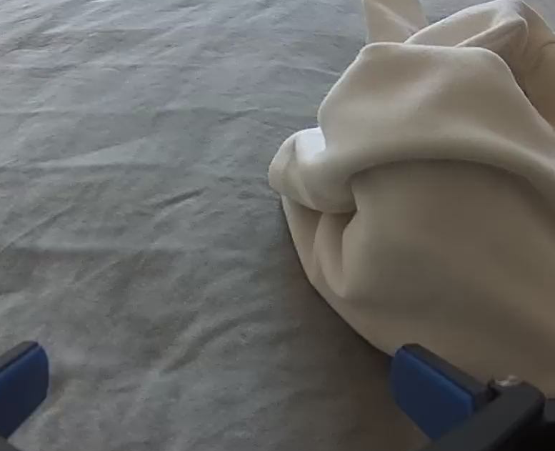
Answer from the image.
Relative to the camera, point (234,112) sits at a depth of 33 centimeters.
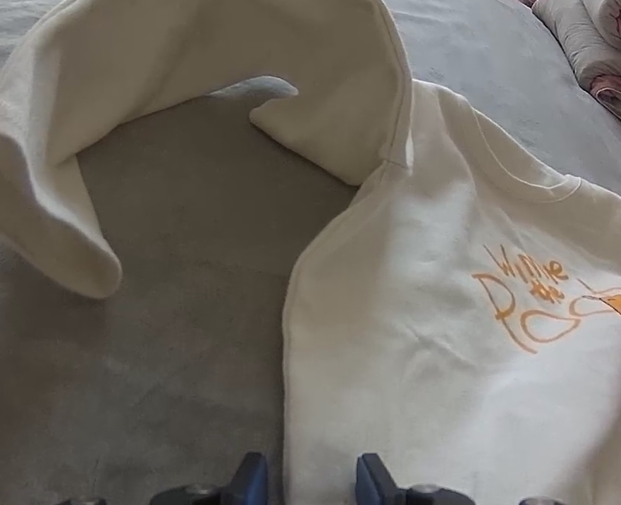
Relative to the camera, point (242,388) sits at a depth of 17 centimeters.
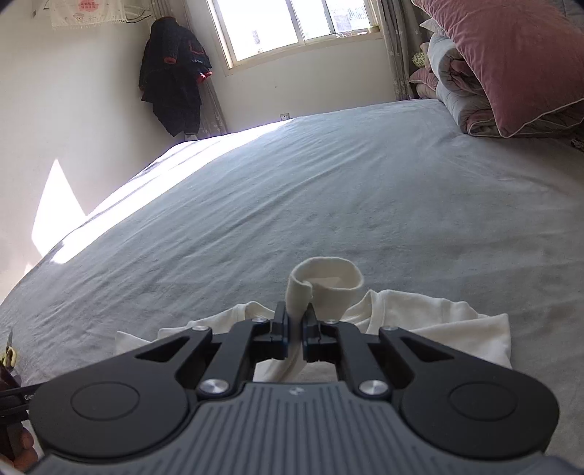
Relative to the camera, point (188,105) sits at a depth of 195 centimeters.
